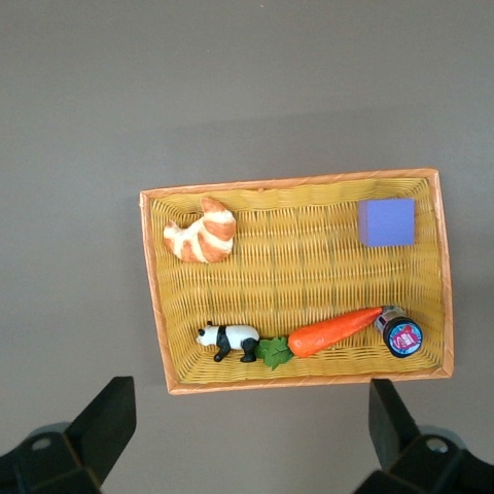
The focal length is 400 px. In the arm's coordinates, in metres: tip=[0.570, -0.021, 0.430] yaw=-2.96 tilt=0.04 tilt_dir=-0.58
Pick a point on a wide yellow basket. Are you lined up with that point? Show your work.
Wide yellow basket: at (297, 270)
Going straight down, the gripper lands at: (278, 275)
Offset right in the picture ≈ 0.028 m
Offset up in the picture ≈ 0.008 m
Picture right, in the arm's axes = (cos(yaw), sin(yaw)) = (cos(-2.96), sin(-2.96)) = (-0.984, -0.181)
Picture up, in the arm's axes = (-sin(yaw), cos(yaw)) = (0.181, -0.984)
Move = offset right × picture right + offset up × picture up = 0.028 × (-0.984, -0.181) + 0.008 × (0.181, -0.984) = (-0.026, -0.013) m
New position = tip + move = (0.570, -0.021) + (-0.026, -0.013) = (0.544, -0.034) m
Distance to move = √((-0.026)² + (-0.013)²) = 0.029 m
Lined up (within 0.02 m)? 0.029 ≥ 0.02, so no
